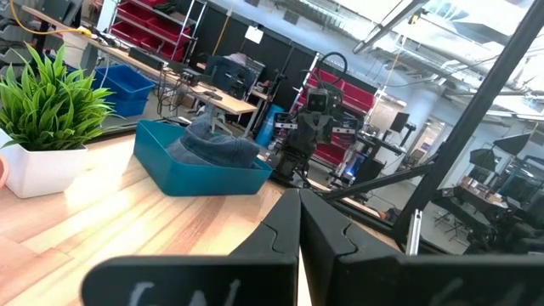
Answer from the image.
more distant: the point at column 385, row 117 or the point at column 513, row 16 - The point at column 385, row 117.
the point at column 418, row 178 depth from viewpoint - 0.78 metres.
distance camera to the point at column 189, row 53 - 4.52 metres.
